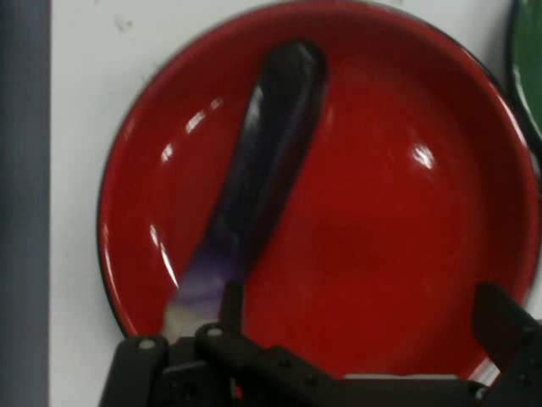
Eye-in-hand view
(1) So how far away from us is point (385, 361) in this picture?
Solution: ~11.2 inches
(2) What's the straight distance from point (373, 190) over to point (385, 361)?
Solution: ~3.9 inches
(3) How far back from the lens is point (347, 148)?
Solution: ~12.4 inches
(4) Point (373, 190) — depth?
Solution: ~12.1 inches
(5) I want to know how far point (62, 31) is from point (472, 187).
Solution: ~12.2 inches
(6) 30 inches — is point (472, 187) closer than that to the camera? (Y/N)
Solution: Y
